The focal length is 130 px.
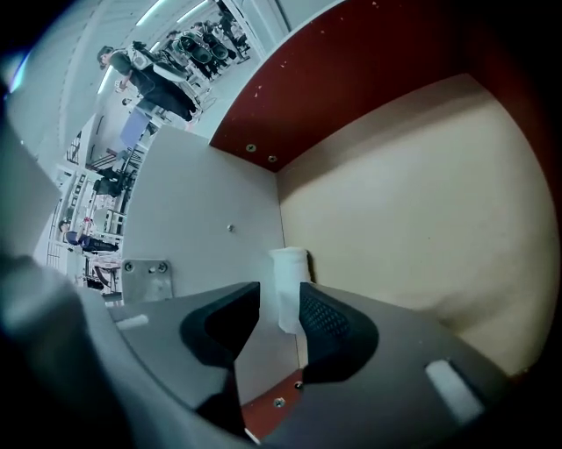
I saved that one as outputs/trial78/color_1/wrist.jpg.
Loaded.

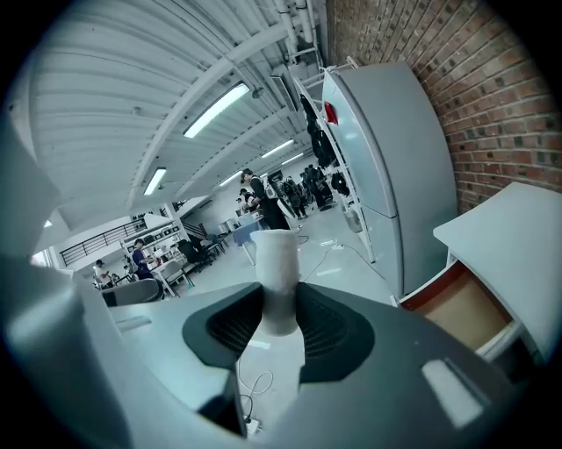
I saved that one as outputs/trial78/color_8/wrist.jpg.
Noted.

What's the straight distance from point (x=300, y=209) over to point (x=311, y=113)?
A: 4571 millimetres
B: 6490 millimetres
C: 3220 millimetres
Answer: C
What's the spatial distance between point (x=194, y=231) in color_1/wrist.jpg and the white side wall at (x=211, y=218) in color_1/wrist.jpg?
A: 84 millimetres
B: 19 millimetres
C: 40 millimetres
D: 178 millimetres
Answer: B
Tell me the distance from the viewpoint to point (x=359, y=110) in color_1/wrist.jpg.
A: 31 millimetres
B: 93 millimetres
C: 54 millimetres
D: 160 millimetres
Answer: B
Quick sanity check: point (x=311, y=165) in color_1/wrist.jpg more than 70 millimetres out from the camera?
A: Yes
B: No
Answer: A
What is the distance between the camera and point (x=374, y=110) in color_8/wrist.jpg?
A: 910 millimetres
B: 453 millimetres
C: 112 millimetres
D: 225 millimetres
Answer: B
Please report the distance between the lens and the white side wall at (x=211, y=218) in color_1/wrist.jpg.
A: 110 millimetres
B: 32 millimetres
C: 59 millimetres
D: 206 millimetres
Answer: A
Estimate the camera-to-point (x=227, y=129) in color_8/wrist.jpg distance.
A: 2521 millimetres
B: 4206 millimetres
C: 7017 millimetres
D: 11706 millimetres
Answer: A
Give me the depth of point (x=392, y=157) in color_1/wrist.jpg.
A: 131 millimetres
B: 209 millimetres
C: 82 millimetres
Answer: C
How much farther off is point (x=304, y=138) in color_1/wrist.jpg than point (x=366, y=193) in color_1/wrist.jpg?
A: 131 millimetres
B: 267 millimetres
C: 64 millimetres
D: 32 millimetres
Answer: D
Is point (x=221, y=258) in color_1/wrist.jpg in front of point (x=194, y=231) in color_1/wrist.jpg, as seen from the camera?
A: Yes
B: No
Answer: B
